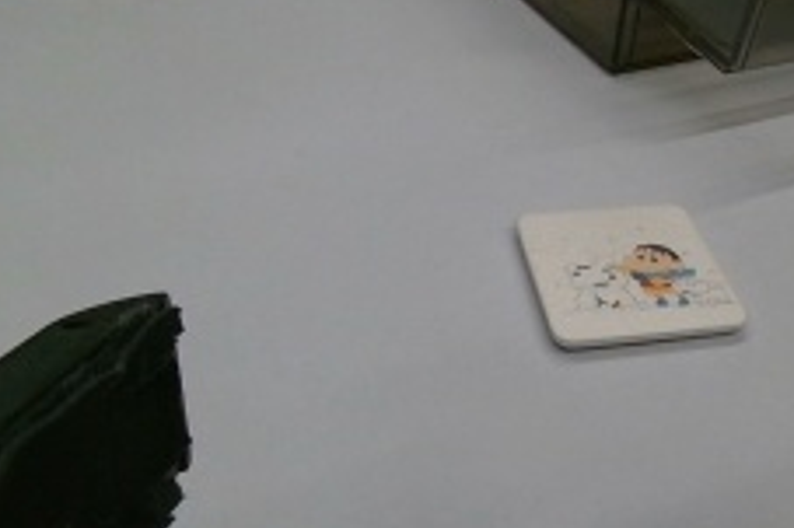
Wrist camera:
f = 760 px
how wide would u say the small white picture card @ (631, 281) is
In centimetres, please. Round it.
6 cm
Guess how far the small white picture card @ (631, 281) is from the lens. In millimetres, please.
224 mm
